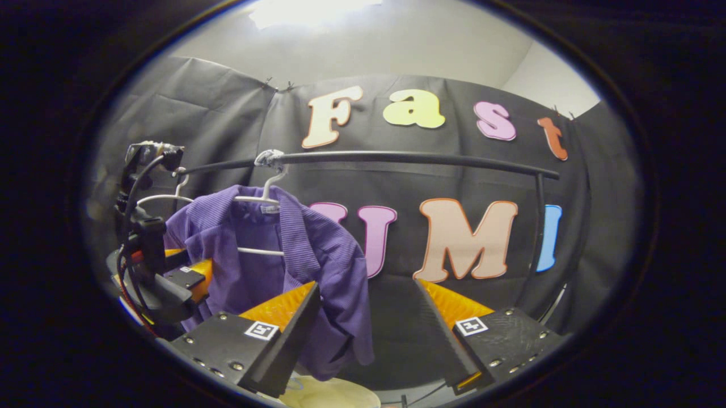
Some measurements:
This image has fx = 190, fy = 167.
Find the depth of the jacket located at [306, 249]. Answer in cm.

Roughly 27.0 cm

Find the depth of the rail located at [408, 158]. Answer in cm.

Roughly 23.7 cm

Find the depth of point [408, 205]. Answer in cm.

Roughly 55.9 cm

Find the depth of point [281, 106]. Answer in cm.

Roughly 76.6 cm

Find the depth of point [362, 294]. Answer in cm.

Roughly 30.5 cm

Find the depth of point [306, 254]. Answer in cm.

Roughly 26.7 cm

